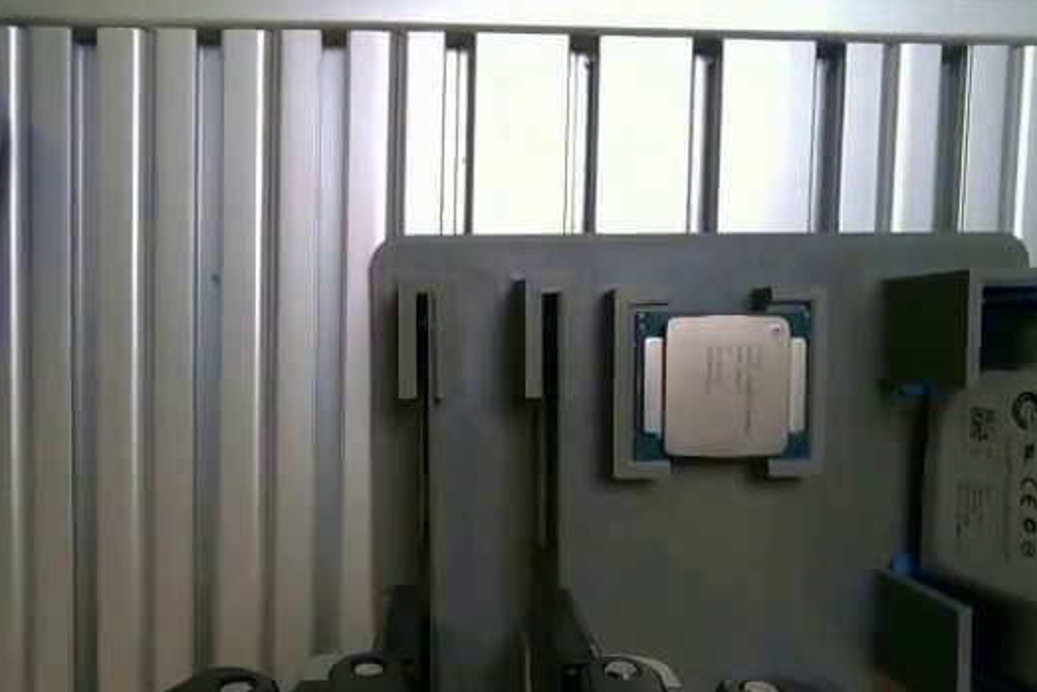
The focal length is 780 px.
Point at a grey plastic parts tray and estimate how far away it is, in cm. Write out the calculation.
Location: (716, 568)
Edges: (377, 528), (910, 522)
Apparent size = √((910 − 377)² + (528 − 522)²) = 533 px
Physical size ≈ 17.2 cm
Distance = focal length × physical size ÷ apparent size = 780 × 17.2 ÷ 533 = 25.2 cm
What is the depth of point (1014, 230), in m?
0.253
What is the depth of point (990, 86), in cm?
25.2
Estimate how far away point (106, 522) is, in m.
0.256
